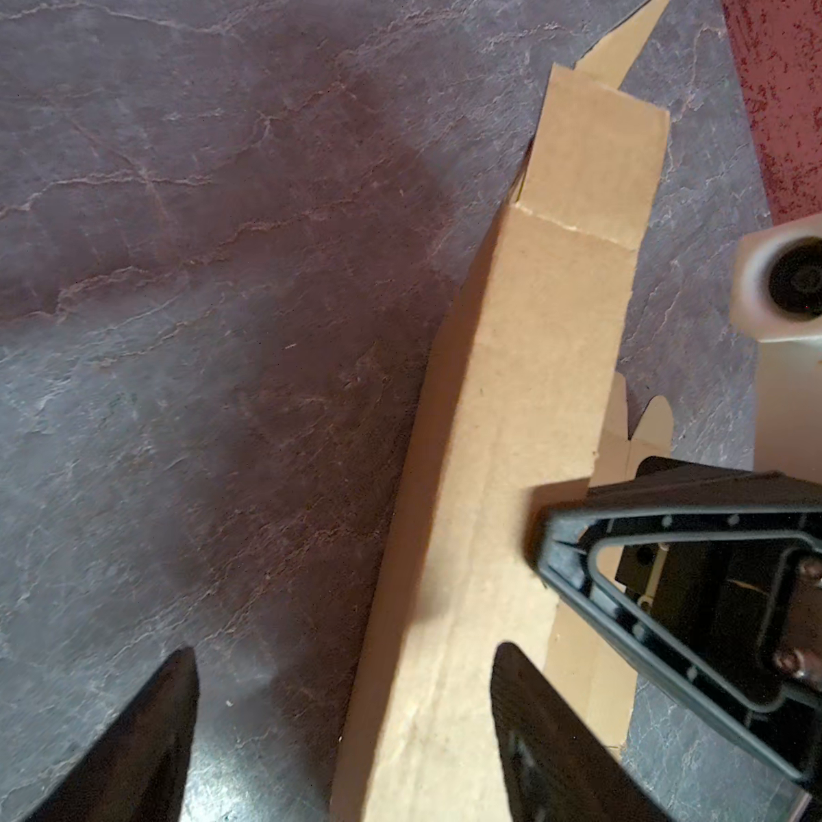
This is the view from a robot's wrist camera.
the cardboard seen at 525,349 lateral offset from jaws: Right: 47 mm.
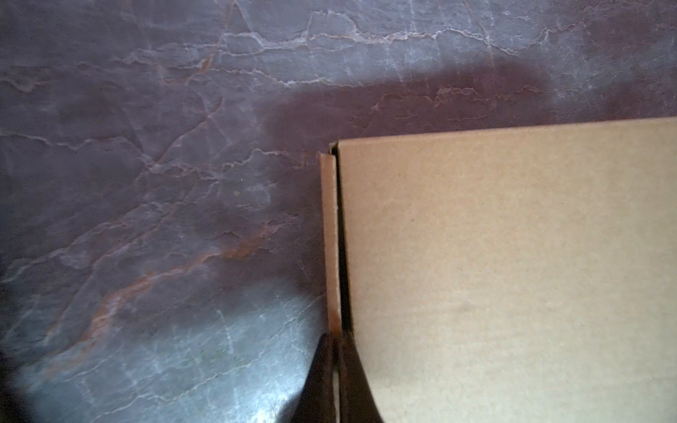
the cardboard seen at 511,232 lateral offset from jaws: Right: 77 mm.
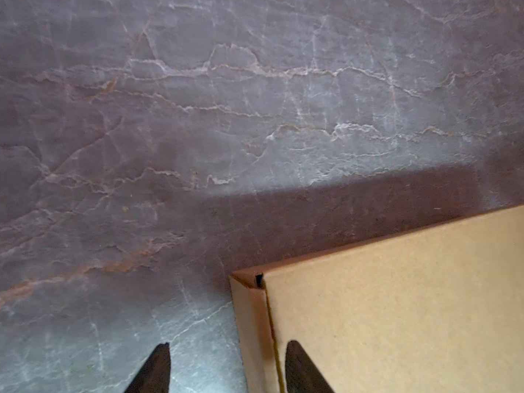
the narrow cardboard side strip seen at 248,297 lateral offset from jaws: Right: 10 mm.
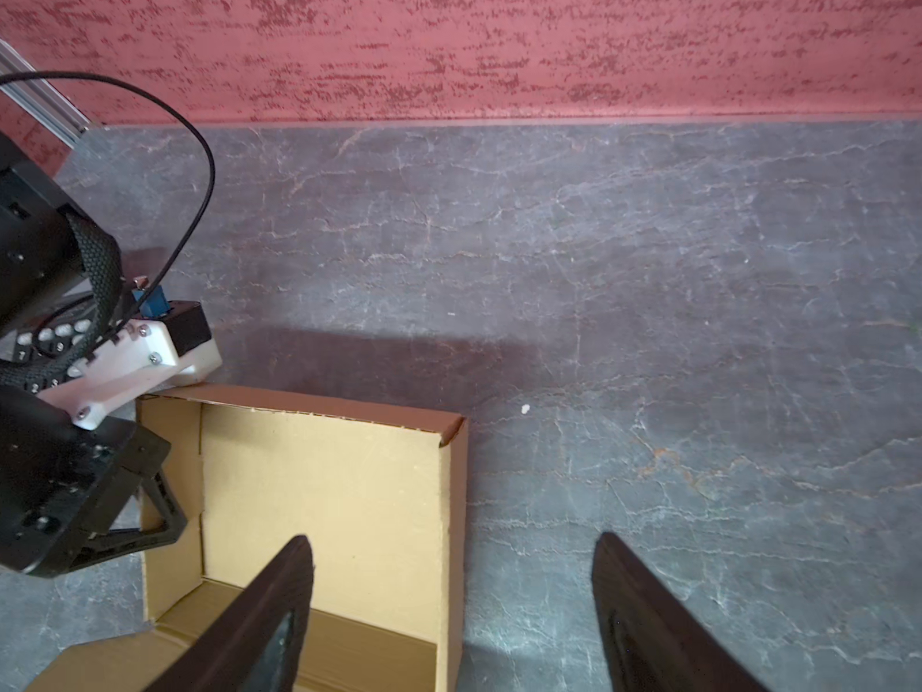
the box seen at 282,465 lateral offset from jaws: Left: 109 mm.
